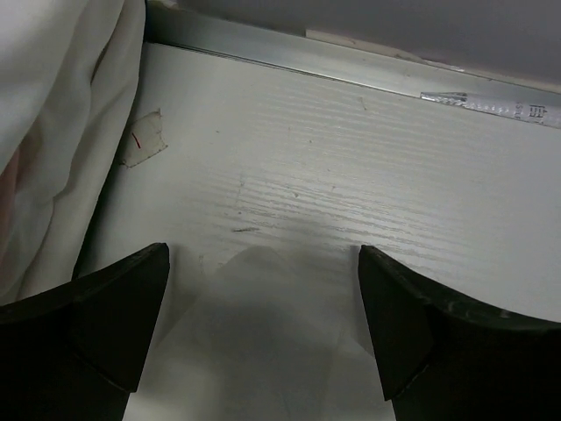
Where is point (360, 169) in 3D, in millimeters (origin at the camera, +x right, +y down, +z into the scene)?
(41, -21, 163)

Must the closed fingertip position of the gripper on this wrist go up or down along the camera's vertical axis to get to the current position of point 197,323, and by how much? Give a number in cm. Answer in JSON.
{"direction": "down", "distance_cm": 3.5}

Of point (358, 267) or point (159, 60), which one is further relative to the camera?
point (159, 60)

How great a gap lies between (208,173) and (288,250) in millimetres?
54

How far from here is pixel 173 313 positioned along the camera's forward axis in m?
0.163

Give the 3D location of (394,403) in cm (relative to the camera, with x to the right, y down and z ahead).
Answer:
(3.7, 5.8, 10.4)

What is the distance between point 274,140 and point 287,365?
10.5 centimetres

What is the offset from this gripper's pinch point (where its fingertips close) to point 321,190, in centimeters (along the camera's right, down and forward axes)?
(2.8, -2.8, 1.4)

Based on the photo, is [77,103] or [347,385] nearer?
[77,103]

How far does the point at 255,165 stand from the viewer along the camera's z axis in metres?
0.167

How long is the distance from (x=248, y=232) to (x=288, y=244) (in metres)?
0.020

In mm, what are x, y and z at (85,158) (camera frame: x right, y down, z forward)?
(-79, -23, 144)

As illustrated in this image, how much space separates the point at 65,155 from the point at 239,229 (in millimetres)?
78

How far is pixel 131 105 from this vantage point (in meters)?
0.174

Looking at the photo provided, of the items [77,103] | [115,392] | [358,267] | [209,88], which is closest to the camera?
[115,392]

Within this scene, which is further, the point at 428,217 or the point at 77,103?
the point at 428,217

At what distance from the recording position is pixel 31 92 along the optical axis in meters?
0.101

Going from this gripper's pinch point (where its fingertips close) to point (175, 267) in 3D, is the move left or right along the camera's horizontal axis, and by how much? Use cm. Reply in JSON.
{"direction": "left", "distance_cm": 4.2}

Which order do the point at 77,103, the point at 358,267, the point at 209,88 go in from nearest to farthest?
1. the point at 77,103
2. the point at 358,267
3. the point at 209,88

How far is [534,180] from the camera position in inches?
6.15

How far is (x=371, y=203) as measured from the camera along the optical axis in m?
0.161

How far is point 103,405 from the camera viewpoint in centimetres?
9.6

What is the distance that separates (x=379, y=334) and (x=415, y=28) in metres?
0.137

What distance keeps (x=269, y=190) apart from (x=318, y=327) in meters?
0.067

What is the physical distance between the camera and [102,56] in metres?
0.139

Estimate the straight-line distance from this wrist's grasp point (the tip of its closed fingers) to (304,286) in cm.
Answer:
2.8

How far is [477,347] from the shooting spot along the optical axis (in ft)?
0.199
